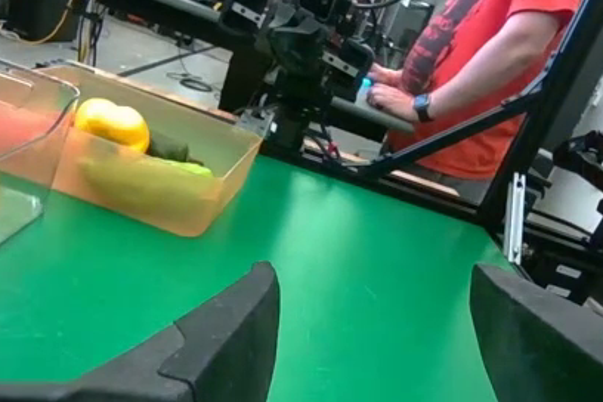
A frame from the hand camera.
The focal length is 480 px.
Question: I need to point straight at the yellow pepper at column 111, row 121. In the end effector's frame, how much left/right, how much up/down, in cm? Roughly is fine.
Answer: left 23 cm / down 3 cm

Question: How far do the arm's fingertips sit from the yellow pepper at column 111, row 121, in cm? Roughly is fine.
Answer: 44 cm

